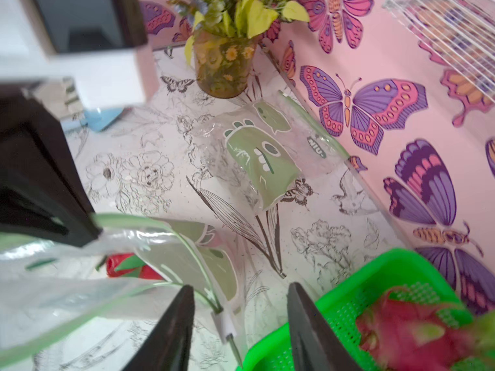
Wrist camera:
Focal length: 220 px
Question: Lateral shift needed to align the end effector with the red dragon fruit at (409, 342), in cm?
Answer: right: 23

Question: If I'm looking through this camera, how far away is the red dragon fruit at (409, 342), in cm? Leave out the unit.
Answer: 30

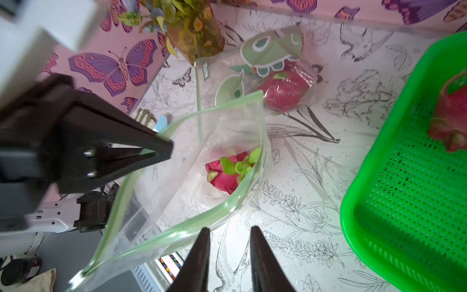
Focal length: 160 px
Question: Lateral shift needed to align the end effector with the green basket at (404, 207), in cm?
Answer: right: 32

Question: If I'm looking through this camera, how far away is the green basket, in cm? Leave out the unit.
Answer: 30

